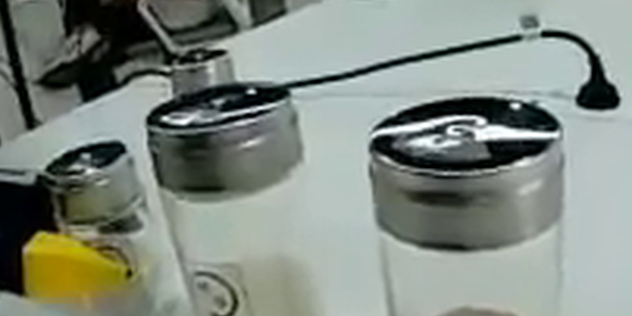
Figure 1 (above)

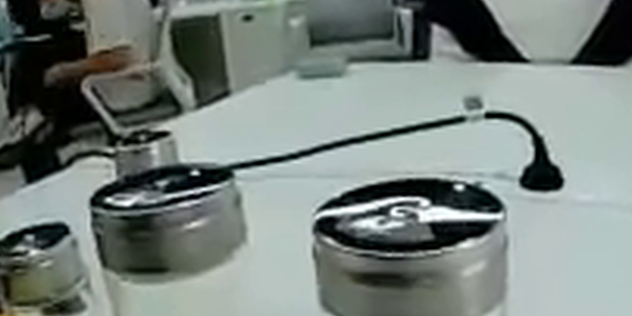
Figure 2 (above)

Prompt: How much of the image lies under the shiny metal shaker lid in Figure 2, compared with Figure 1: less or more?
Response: less

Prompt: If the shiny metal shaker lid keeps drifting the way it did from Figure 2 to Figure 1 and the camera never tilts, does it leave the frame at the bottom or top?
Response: top

